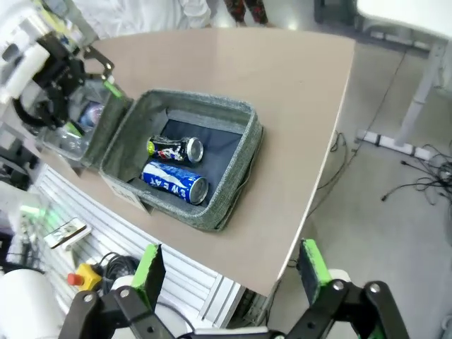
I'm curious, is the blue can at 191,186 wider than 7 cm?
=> no
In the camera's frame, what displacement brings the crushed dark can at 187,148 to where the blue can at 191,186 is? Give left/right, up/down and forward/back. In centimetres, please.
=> 1.3 cm right; 7.1 cm down; 4.0 cm back
